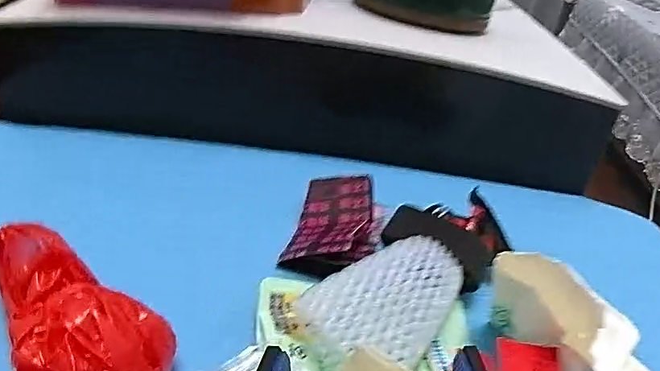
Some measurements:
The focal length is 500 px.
So which is further, the red plastic bag located at (93, 355) or the bubble wrap located at (389, 304)?
The bubble wrap is further.
Verify: width of the bubble wrap located at (389, 304) > 10 cm?
Nope.
How far do you reckon the bubble wrap located at (389, 304) is from the red plastic bag located at (93, 355) in centimetres?
They're about 13.7 cm apart.
